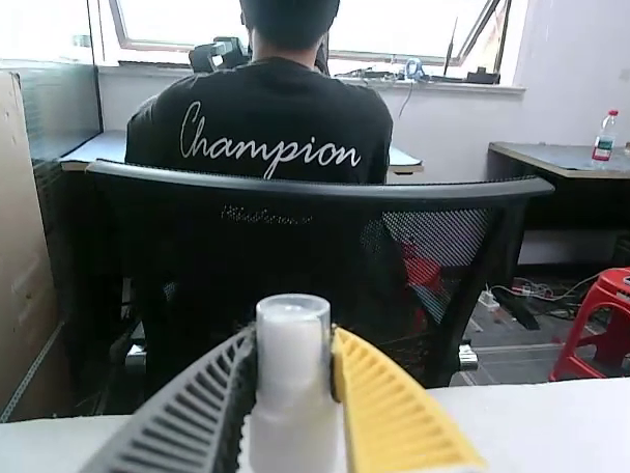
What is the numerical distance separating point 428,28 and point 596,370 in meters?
1.573

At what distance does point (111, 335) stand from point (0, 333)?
714mm

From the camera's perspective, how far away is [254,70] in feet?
2.317

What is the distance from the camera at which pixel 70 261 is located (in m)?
1.461

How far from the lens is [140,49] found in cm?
192.3

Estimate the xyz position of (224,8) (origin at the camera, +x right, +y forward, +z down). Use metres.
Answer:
(-0.364, 1.894, -0.913)

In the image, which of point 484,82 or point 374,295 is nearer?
point 374,295

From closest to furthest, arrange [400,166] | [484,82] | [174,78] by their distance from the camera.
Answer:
[400,166] < [174,78] < [484,82]

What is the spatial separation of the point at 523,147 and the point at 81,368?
1.986m

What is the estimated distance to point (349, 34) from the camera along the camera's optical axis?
7.012 ft

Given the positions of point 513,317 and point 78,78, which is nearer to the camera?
point 78,78

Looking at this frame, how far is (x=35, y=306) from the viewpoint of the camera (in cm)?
119.9

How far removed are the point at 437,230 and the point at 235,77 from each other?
0.385 metres

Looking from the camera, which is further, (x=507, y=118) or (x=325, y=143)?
(x=507, y=118)

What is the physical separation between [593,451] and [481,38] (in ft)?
7.233

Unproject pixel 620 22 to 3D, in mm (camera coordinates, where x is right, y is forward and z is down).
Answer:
(1371, 2117, -961)

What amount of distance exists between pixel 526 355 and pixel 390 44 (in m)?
1.465

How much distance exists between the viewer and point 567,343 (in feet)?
5.345

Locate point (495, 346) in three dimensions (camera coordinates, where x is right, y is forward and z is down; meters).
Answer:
(0.717, 1.865, 0.438)

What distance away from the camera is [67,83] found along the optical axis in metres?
1.502

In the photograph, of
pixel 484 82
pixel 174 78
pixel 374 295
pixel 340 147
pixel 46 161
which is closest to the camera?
pixel 374 295

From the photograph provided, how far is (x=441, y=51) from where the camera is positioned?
2.206 m

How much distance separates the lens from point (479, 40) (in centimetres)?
221.0
